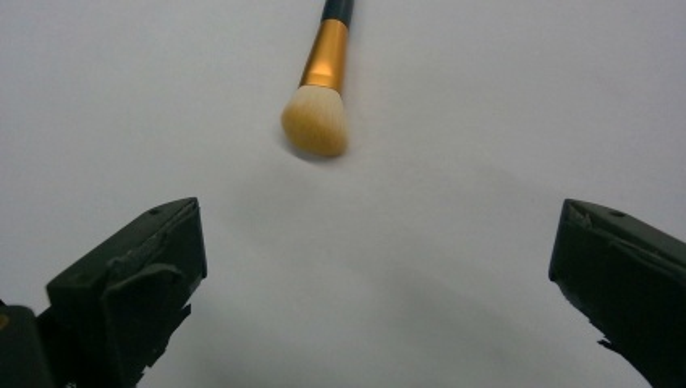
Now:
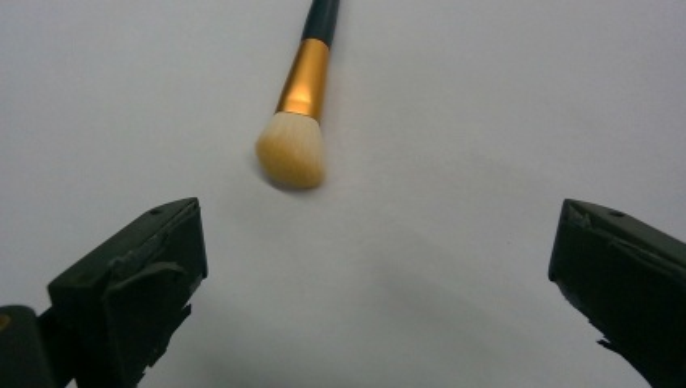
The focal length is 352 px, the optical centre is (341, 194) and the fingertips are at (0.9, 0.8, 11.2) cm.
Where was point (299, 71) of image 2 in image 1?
[321, 49]
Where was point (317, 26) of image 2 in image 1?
[336, 9]
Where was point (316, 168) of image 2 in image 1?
[339, 135]
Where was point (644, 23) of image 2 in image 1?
out of view
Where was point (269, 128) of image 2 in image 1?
[293, 99]
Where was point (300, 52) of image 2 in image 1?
[320, 32]
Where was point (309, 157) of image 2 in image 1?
[333, 124]
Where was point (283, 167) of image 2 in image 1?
[308, 134]
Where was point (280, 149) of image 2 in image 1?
[305, 117]
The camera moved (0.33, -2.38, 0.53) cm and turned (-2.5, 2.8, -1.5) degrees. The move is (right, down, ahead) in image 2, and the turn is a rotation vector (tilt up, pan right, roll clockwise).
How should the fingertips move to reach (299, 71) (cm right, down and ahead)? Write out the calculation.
Match in image 1: (321, 49)
Lens distortion: small
With the camera's turn undone = (321, 49) rotated by (2.5, -2.8, 1.5) degrees = (307, 29)
Disparity in y = 29 − 71 = -42 px
Pixels from centre = 29 − 194 = -165 px
Depth = (focal length × move down − pixels from centre × move ahead) ÷ disparity = (352 × (-2.38) − (-165) × 0.53) ÷ (-42) = (-837.76 − (-87.45)) ÷ (-42) = -750.31 ÷ (-42) = 17.9 cm
Right of the camera = (x − centre x) × depth ÷ focal length = (299 − 341) × 17.9 ÷ 352 = -2.1 cm
Down from the camera = (y − centre y) × depth ÷ focal length = (71 − 194) × 17.9 ÷ 352 = -6.3 cm
From the fingertips = (right, down, depth) − fingertips = (-2.1, -6.3, 17.9) − (0.9, 0.8, 11.2) = (-3.0, -7.1, 6.7) cm
Would the fingertips close on that exact spot? no
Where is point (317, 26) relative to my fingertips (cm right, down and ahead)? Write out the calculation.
Match in image 1: (336, 9)
Lens distortion: small
With the camera's turn undone = (336, 9) rotated by (2.5, -2.8, 1.5) degrees = (324, -12)
Disparity in y = -12 − 26 = -38 px
Pixels from centre = -12 − 194 = -206 px
Depth = (focal length × move down − pixels from centre × move ahead) ÷ disparity = (352 × (-2.38) − (-206) × 0.53) ÷ (-38) = (-837.76 − (-109.18)) ÷ (-38) = -728.58 ÷ (-38) = 19.2 cm
Right of the camera = (x − centre x) × depth ÷ focal length = (317 − 341) × 19.2 ÷ 352 = -1.3 cm
Down from the camera = (y − centre y) × depth ÷ focal length = (26 − 194) × 19.2 ÷ 352 = -9.2 cm
From the fingertips = (right, down, depth) − fingertips = (-1.3, -9.2, 19.2) − (0.9, 0.8, 11.2) = (-2.2, -10.0, 8.0) cm
Would the fingertips close on that exact spot? no
